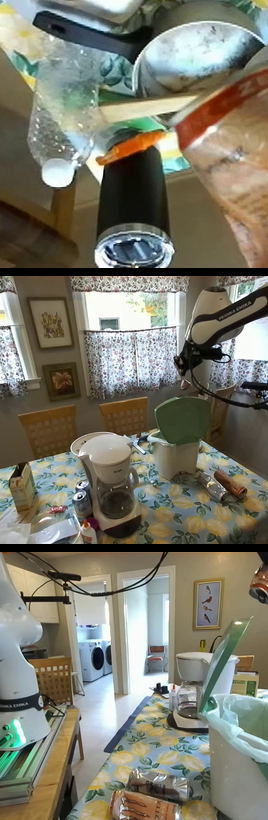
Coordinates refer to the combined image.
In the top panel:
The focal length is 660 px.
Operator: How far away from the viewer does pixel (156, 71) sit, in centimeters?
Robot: The camera is 77.8 cm from pixel (156, 71).
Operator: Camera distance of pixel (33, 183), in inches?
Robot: I'd say 85.4 in.
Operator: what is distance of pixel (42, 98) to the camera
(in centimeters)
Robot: Estimated at 73.5 cm.
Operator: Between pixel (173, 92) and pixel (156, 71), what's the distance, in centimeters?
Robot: My estimate is 4.2 cm.
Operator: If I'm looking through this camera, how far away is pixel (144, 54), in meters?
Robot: It's roughly 0.749 m from the lens.
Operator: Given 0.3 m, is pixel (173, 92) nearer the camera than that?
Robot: no
